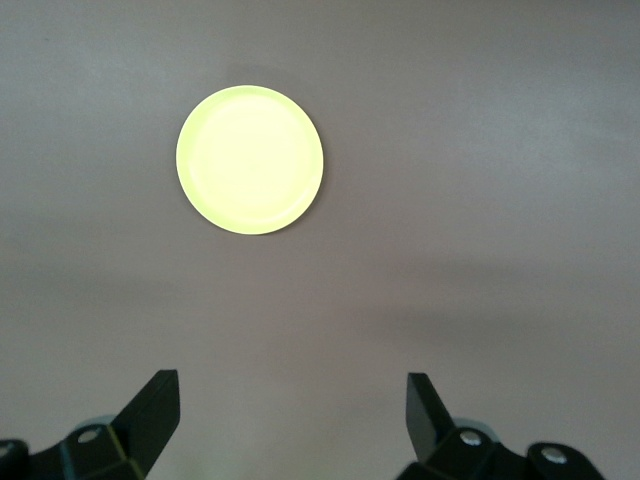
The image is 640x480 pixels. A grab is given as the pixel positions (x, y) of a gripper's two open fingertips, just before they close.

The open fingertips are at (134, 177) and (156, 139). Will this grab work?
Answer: No

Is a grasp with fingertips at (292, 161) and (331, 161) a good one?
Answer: Yes

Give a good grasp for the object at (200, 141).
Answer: [[211, 231], [235, 197]]

